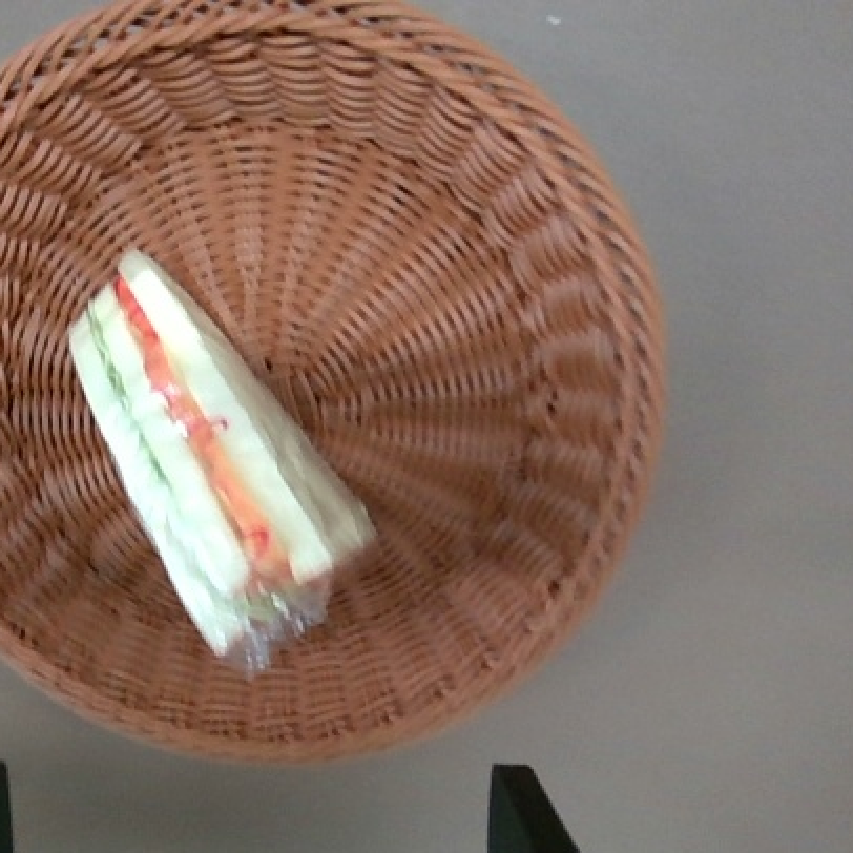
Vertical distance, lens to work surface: 34.8 cm
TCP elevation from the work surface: 21.1 cm
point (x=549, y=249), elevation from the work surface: 3.1 cm
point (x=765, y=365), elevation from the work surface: 0.0 cm
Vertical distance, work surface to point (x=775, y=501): 0.0 cm
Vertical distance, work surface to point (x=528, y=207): 3.4 cm
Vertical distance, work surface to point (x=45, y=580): 2.4 cm
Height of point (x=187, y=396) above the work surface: 7.5 cm
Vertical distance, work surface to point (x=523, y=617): 4.5 cm
